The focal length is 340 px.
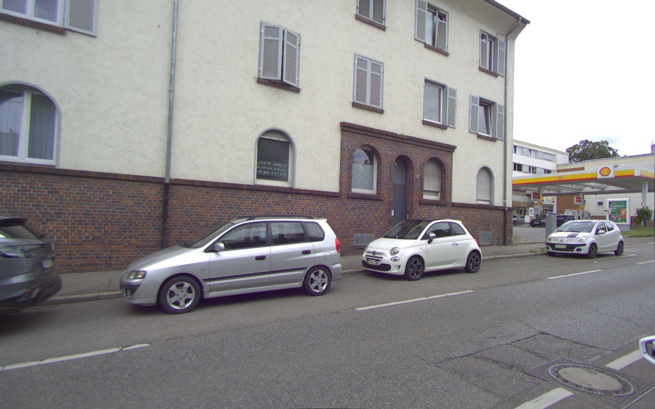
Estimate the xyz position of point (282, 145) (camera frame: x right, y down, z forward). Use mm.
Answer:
(-1714, -2116, 12075)

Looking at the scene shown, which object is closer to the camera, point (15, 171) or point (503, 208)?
point (15, 171)

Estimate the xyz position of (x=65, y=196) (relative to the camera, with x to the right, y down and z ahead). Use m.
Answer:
(-6.20, -0.23, 7.88)

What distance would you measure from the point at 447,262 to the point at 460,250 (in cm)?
56

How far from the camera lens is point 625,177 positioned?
1358 inches

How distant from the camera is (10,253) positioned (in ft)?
14.0

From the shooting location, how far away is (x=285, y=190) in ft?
35.1

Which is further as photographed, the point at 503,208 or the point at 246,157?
the point at 503,208

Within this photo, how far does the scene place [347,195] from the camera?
1193cm

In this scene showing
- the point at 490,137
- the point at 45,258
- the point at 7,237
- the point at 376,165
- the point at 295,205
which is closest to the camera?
the point at 7,237

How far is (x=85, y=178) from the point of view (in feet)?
26.5

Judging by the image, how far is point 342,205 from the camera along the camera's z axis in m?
11.8

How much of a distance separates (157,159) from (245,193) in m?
2.47

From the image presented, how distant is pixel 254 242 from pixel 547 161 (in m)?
64.7

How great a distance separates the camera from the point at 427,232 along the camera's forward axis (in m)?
8.60

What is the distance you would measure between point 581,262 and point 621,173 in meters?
27.4

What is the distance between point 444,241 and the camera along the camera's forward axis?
888 centimetres

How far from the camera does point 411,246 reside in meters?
8.30

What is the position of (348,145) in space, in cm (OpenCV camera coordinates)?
(67, -213, 1201)

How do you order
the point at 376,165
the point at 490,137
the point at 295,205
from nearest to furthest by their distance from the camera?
the point at 295,205, the point at 376,165, the point at 490,137

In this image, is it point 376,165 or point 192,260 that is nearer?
point 192,260

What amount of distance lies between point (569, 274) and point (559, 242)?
213 inches

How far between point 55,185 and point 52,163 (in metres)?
0.51
